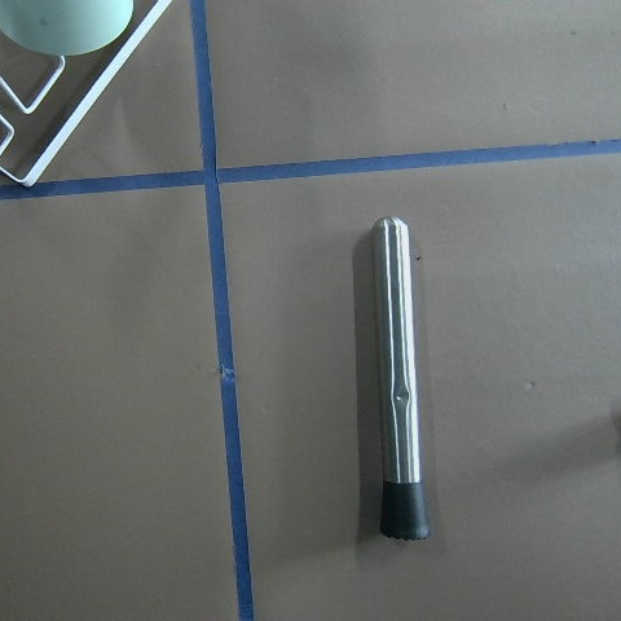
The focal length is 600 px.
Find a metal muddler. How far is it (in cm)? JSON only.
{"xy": [405, 520], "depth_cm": 38.4}
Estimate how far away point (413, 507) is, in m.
0.385
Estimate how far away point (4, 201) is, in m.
0.404
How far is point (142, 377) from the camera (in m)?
0.404
